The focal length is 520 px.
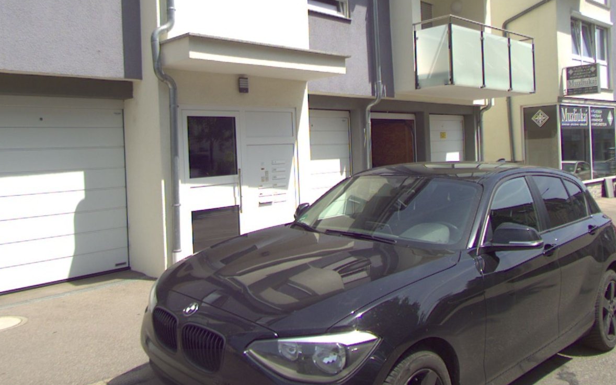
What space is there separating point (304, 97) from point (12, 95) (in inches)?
168

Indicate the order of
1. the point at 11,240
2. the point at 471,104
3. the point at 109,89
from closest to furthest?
the point at 11,240 < the point at 109,89 < the point at 471,104

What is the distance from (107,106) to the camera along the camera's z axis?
666cm

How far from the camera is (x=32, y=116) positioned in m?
5.95

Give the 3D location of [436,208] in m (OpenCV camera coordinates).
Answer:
(1.24, 0.15, 5.28)

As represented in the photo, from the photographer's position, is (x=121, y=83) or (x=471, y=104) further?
(x=471, y=104)

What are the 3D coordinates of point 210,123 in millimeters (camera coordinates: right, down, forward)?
(-1820, -1244, 9554)

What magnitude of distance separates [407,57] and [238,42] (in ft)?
17.0

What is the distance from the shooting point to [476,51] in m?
10.5

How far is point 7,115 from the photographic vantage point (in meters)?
5.75

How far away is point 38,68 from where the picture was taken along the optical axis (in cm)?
545

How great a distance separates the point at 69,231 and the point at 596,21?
17.4m

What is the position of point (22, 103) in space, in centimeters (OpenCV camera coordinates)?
(-341, -102, 583)

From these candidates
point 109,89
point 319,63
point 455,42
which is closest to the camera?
point 109,89

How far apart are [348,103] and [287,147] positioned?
101 inches

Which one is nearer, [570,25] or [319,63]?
[319,63]

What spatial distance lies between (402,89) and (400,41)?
934 millimetres

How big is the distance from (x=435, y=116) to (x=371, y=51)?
12.0ft

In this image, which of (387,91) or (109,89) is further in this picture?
(387,91)

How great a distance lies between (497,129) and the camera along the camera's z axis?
48.9 feet

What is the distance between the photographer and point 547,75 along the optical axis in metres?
15.6

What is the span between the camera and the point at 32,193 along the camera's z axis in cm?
598

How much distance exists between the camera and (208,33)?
6713mm
